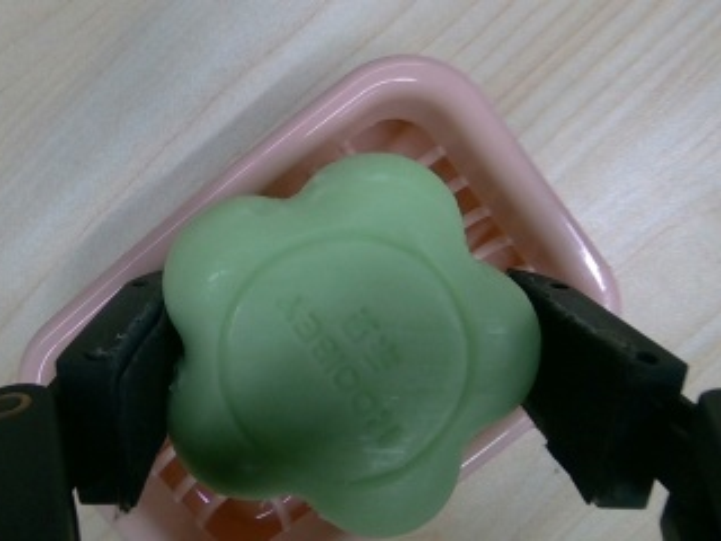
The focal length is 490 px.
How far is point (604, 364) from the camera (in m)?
0.071
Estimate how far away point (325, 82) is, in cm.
12.9
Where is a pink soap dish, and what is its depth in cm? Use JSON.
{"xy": [404, 107], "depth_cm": 10.6}
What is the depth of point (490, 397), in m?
0.077
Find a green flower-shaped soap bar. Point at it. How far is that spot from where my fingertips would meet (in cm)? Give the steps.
Where the fingertips would meet: at (341, 303), depth ≈ 11.4 cm
Green flower-shaped soap bar: at (361, 334), depth ≈ 7.3 cm
Forward = object depth − fingertip depth = 7.3 − 11.4 = -4.1 cm
Right of the fingertips ≈ 0.0 cm
Down from the fingertips ≈ 0.2 cm
Straight-line distance = √(forward² + right² + down²) = √((-4.1)² + 0.0² + 0.2²) = 4.1 cm
